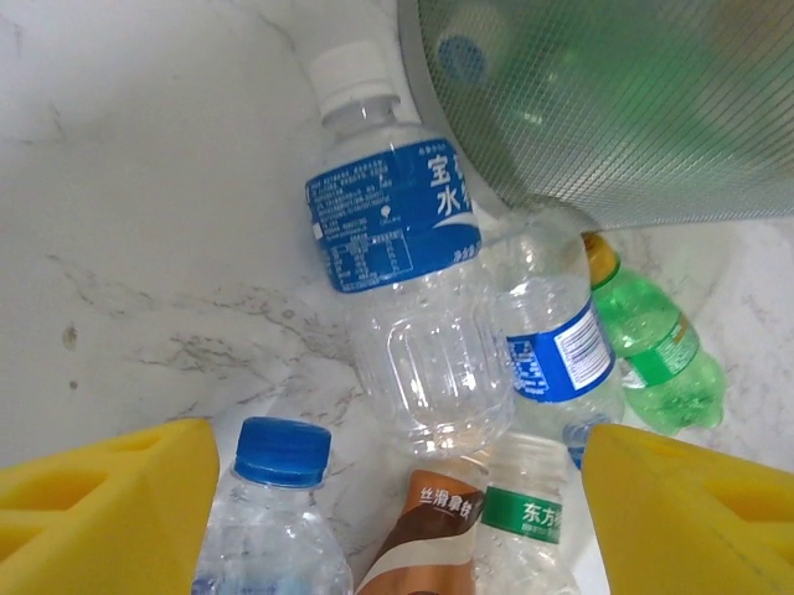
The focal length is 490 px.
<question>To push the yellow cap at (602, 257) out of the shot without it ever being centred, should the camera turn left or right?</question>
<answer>Left</answer>
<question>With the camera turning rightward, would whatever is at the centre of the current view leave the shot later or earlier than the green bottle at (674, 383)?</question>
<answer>Earlier</answer>
